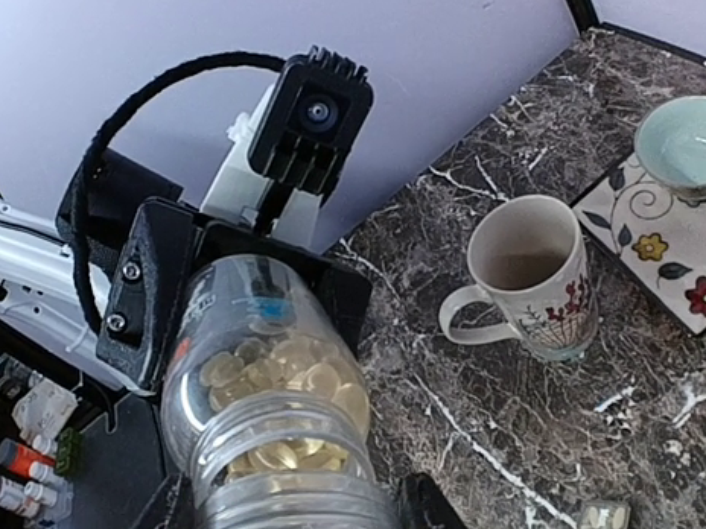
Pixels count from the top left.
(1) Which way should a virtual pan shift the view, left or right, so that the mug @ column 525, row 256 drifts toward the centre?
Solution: Right
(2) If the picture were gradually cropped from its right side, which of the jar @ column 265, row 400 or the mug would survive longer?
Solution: The jar
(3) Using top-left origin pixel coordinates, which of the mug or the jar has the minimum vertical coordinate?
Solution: The mug
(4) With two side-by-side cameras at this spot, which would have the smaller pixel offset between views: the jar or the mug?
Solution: The mug
